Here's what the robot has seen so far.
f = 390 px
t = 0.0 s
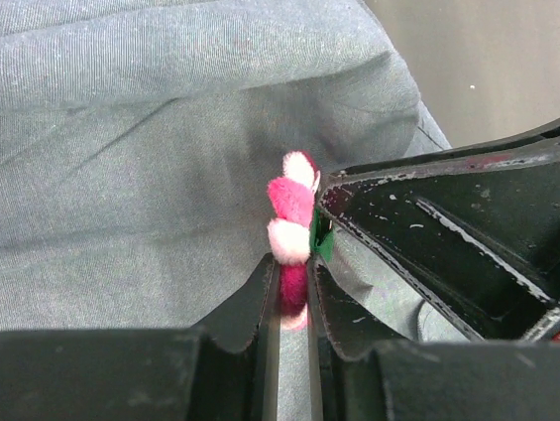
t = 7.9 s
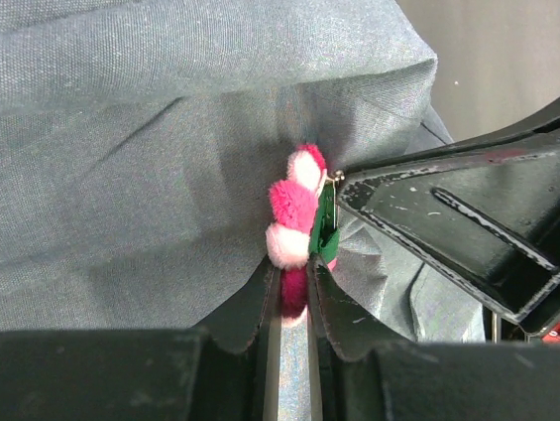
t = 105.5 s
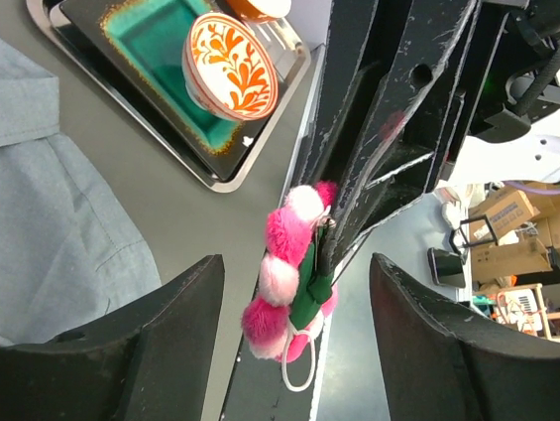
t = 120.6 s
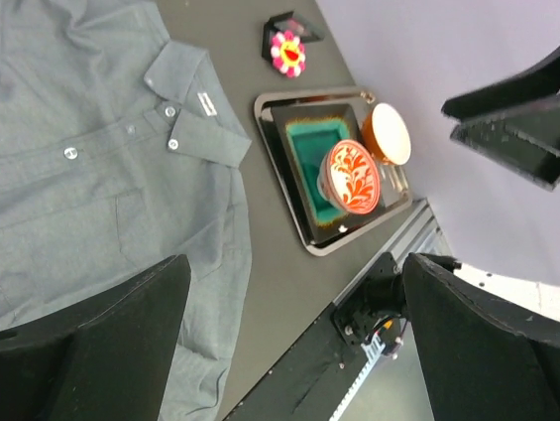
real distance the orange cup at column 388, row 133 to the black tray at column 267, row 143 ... 0.264m
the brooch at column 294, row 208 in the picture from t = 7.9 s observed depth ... 0.126m
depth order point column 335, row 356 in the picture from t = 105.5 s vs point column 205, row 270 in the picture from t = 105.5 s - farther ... point column 335, row 356 in the picture from t = 105.5 s
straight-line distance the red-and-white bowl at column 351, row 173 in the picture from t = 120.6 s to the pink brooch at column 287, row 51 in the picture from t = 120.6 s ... 0.220m
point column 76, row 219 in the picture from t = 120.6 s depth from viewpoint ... 0.380m
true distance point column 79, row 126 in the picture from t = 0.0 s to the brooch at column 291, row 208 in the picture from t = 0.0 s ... 0.078m
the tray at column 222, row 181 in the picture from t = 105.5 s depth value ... 0.429m
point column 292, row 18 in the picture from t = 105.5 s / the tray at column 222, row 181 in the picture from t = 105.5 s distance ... 0.367m
